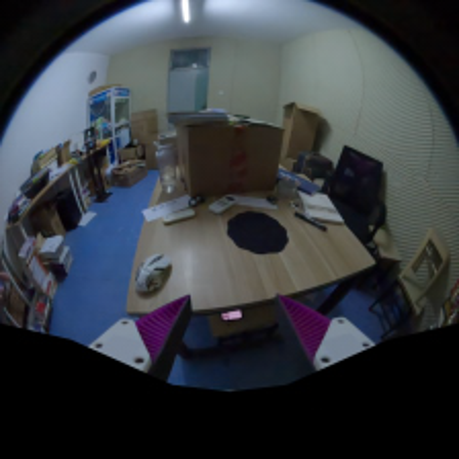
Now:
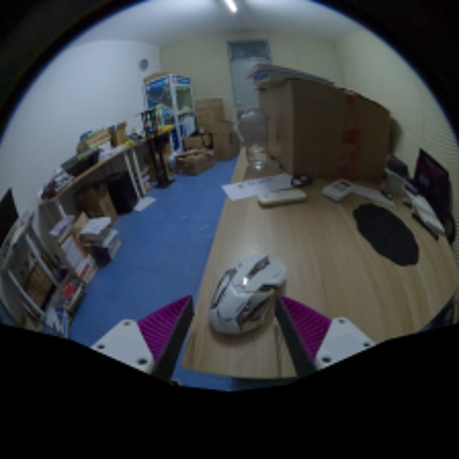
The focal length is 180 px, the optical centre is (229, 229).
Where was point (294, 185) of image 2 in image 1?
[190, 205]
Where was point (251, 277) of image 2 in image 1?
[150, 265]
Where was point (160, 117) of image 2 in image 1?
[99, 132]
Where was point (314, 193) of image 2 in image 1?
[203, 210]
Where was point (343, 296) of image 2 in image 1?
[204, 273]
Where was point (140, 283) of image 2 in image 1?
[94, 292]
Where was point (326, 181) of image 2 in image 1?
[216, 198]
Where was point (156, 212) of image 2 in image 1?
[98, 226]
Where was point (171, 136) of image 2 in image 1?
[107, 149]
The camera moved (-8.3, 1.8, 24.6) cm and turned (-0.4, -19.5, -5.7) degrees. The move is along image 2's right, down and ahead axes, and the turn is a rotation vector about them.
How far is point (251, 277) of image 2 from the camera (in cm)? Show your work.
Match in image 1: (150, 265)
Lens distortion: too large to triangulate
Depth by eye ~ 21.0 cm
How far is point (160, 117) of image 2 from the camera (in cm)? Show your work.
Match in image 1: (99, 132)
Lens distortion: too large to triangulate
Depth by eye ~ 264.4 cm
